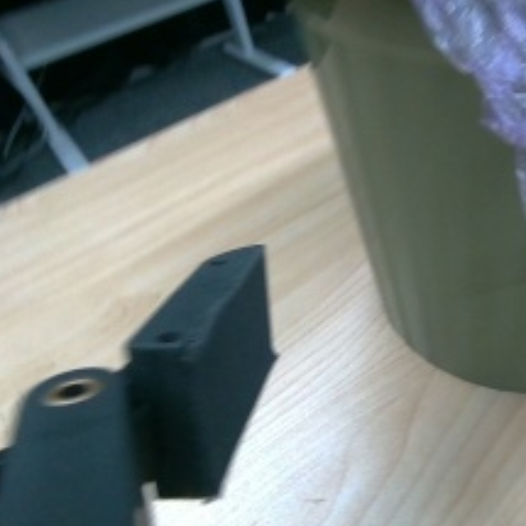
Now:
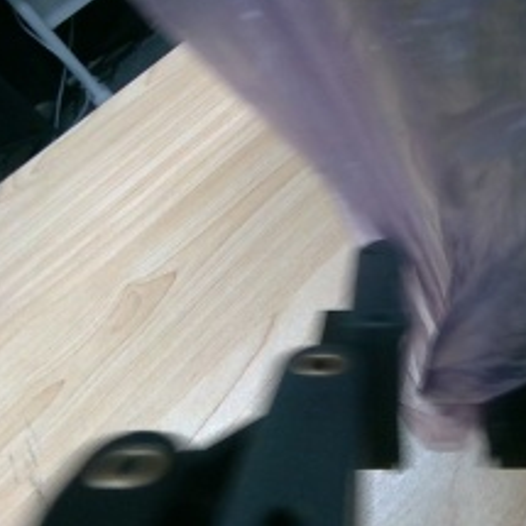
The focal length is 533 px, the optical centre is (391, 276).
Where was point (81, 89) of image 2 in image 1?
[38, 127]
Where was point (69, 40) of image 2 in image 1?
[38, 82]
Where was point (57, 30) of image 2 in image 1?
[30, 72]
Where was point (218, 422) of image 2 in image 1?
hidden
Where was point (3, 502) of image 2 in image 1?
out of view
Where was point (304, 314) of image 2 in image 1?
hidden
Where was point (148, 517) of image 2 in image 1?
on the gripper
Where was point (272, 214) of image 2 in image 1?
hidden
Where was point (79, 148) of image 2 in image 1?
[83, 188]
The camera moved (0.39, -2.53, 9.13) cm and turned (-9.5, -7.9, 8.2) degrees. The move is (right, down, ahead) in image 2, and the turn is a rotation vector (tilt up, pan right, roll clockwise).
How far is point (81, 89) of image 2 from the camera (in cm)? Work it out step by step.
Same point in image 1: (38, 127)
Lens distortion: small
Corrected for the turn = (38, 127) rotated by (9.5, 7.9, -8.2) degrees = (98, 90)
Shift in x = 98 - 81 = 17 px
Pixels from centre = 98 - 391 = -293 px
Depth = (focal length * move right - pixels from centre * move ahead) / shift = (533 * 0.39 - (-293) * 9.13) / 17 = (207.87 - (-2675.09)) / 17 = 2882.96 / 17 = 169.6 cm
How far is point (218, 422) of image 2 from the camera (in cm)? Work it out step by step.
Same point in image 1: hidden, so can't triangulate
Depth by eye: about 19.7 cm
